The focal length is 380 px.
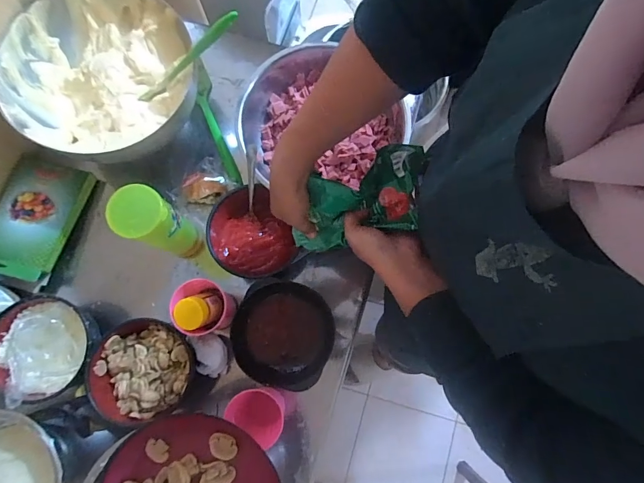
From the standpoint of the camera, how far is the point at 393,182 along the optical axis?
1.444 ft

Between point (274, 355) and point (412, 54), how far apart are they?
1.476ft

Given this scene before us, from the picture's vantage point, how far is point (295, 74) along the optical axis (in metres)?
0.654

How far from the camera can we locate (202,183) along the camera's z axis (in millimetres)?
591

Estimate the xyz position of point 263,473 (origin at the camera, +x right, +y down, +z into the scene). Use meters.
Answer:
(-0.066, 0.264, 0.421)

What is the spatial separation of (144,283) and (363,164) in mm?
403

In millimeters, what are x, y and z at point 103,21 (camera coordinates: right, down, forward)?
(-355, -358, 648)

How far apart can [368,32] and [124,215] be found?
0.349 metres

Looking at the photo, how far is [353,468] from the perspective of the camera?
1.221m

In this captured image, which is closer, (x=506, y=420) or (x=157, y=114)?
(x=506, y=420)

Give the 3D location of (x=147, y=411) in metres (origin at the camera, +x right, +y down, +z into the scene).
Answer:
(-0.246, 0.240, 0.534)

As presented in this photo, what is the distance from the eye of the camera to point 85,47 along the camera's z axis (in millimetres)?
668

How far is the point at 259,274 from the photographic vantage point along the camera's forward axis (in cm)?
59.4

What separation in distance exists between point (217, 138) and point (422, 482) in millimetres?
1221

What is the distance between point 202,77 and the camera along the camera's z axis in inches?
27.46

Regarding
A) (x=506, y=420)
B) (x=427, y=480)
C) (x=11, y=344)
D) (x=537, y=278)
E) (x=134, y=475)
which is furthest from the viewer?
(x=427, y=480)

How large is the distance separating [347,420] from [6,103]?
1.154m

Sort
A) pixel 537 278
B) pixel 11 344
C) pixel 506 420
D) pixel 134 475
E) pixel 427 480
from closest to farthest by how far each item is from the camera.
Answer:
pixel 537 278
pixel 506 420
pixel 134 475
pixel 11 344
pixel 427 480

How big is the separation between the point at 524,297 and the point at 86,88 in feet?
2.336

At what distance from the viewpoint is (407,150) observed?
1.396 feet

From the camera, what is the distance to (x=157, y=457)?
1.500 ft
